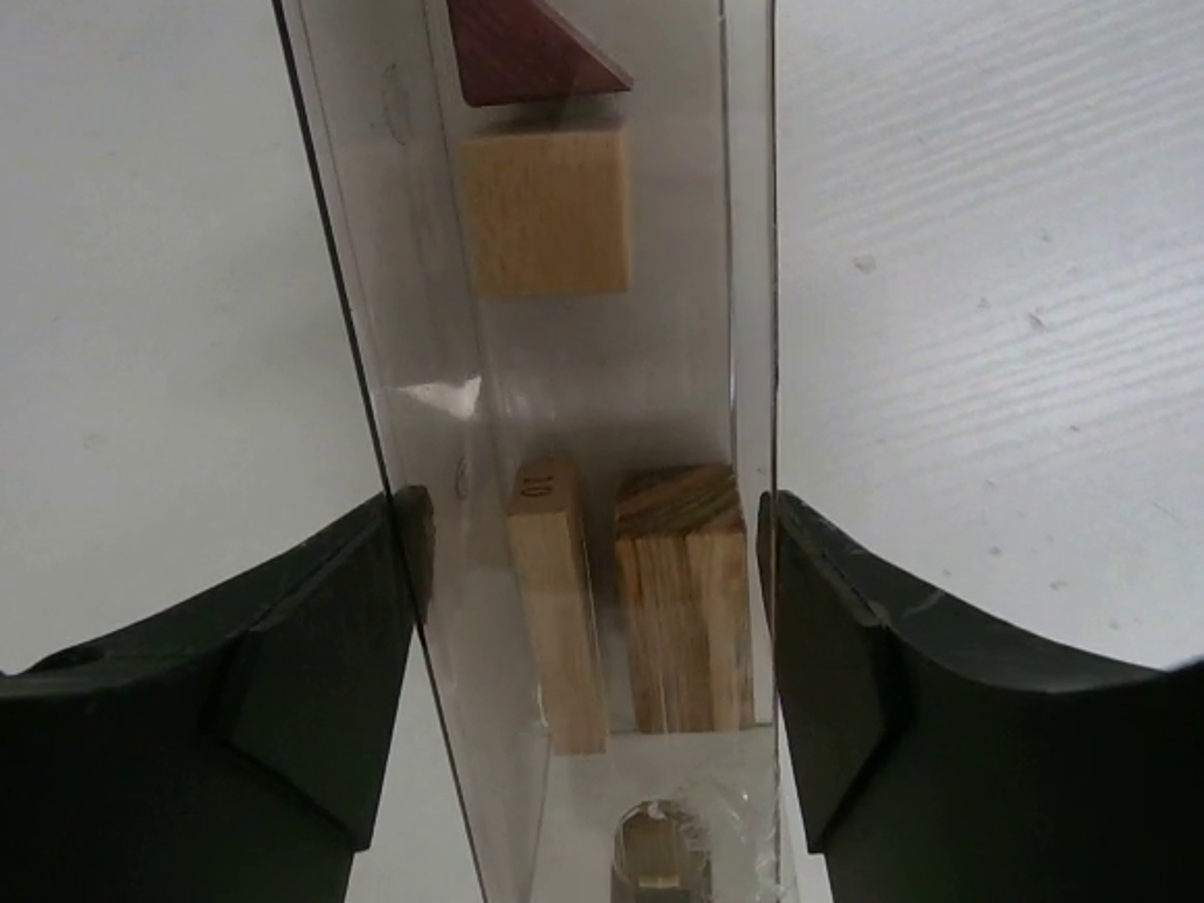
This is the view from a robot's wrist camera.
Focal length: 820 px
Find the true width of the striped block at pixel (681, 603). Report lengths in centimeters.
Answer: 2.5 centimeters.
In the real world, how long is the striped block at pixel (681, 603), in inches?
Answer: 2.2 inches.
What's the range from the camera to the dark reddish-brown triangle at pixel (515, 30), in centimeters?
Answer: 13.6 centimeters.
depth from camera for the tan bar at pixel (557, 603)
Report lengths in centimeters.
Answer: 16.8 centimeters.
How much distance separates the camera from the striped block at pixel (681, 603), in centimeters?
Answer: 15.9 centimeters.
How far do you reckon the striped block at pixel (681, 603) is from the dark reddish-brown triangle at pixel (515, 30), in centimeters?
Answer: 10.8 centimeters.
